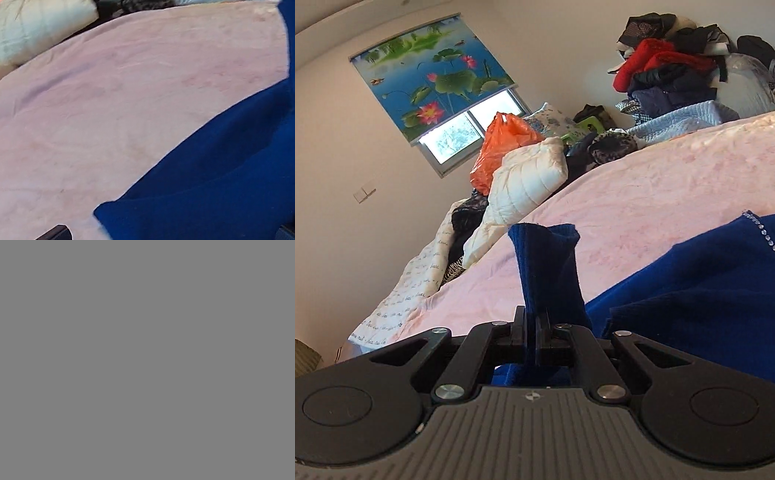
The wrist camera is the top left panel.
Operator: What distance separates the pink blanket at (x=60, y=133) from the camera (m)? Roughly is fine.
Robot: 0.39 meters from the camera.
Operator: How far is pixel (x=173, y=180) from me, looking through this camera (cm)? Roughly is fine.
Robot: Looks like 27 centimeters.
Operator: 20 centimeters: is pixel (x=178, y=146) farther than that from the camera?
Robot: yes
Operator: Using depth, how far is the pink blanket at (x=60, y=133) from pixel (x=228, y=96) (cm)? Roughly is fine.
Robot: Close to 21 centimeters.
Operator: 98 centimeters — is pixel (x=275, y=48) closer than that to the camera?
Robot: yes
